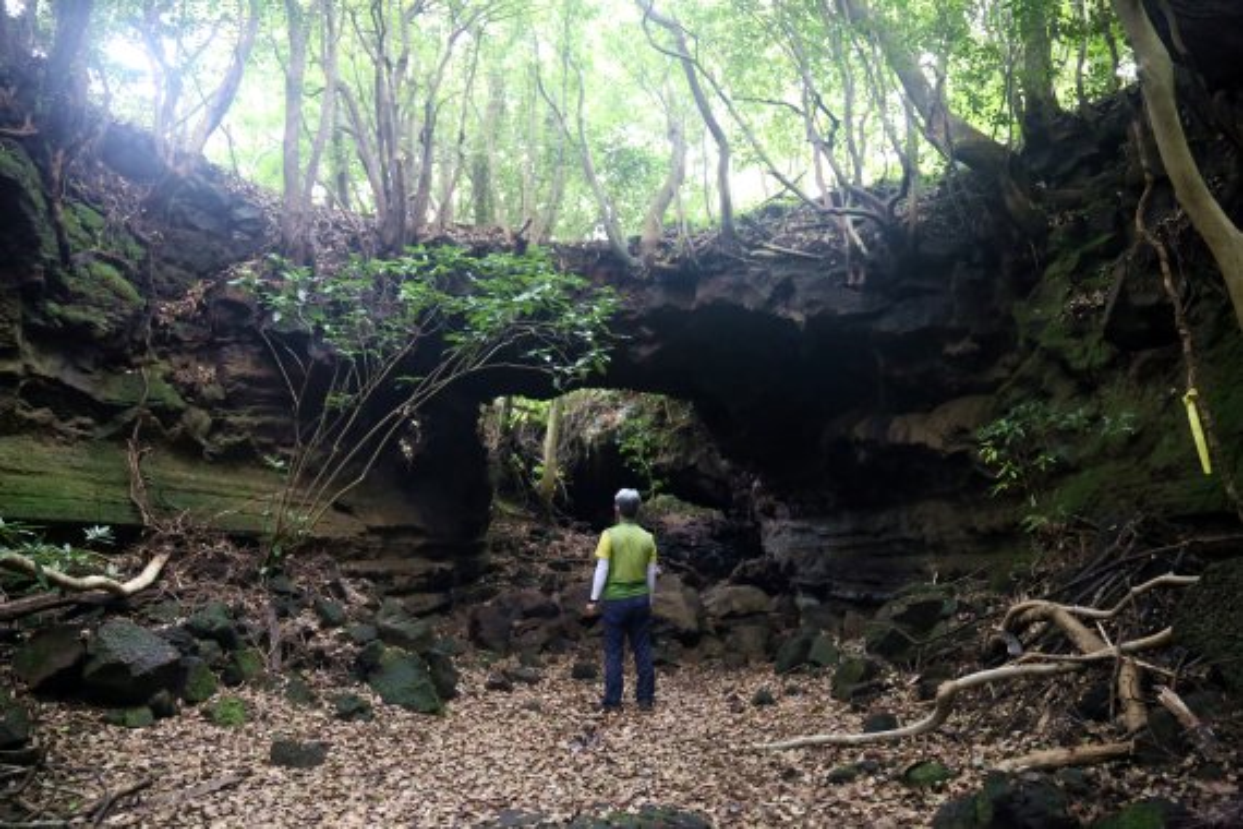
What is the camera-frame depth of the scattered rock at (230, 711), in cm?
659.0
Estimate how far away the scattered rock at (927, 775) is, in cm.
522.7
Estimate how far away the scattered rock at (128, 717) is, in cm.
604.7
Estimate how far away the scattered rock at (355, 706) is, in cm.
723.4
